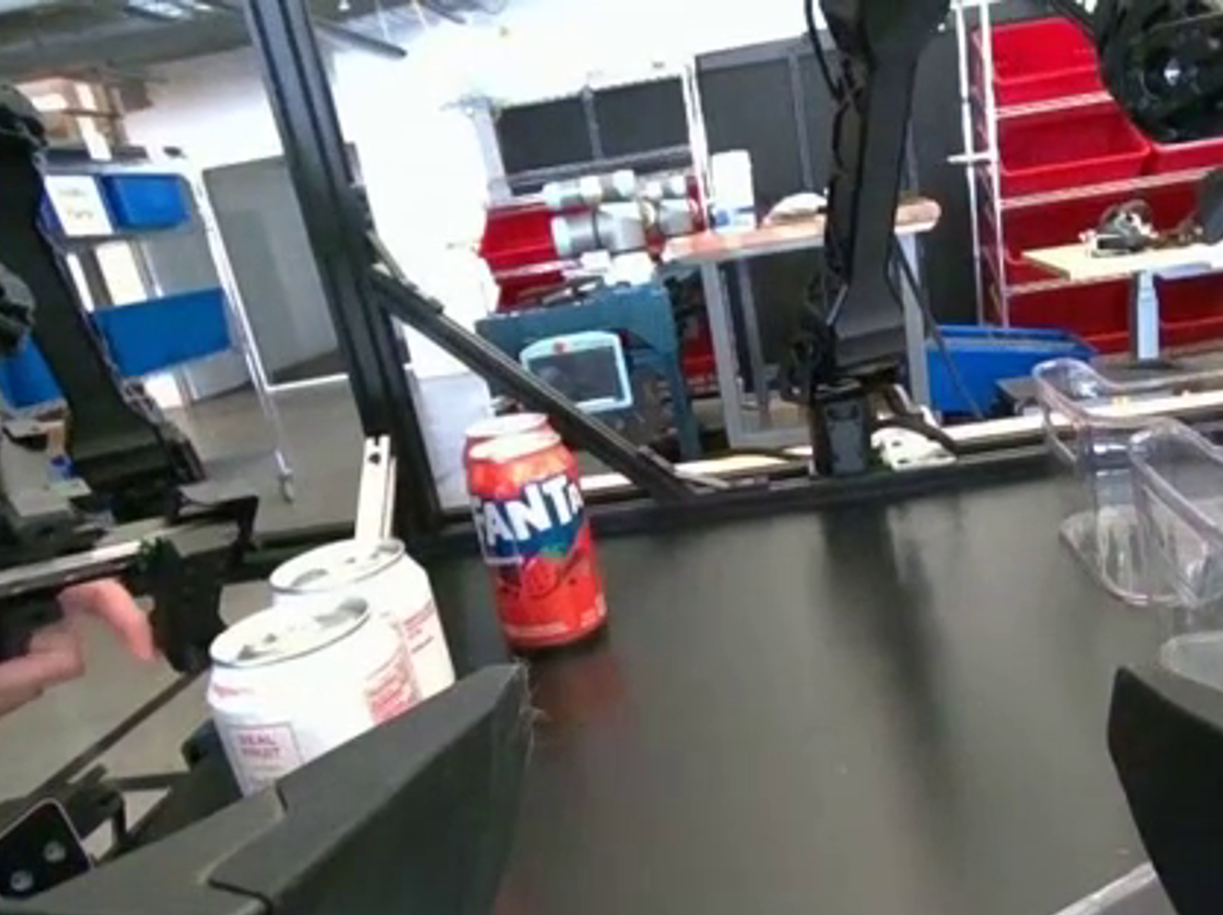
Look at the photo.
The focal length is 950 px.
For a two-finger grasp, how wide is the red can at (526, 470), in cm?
That'd be about 6.3 cm.
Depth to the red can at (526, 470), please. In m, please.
Close to 0.537 m.
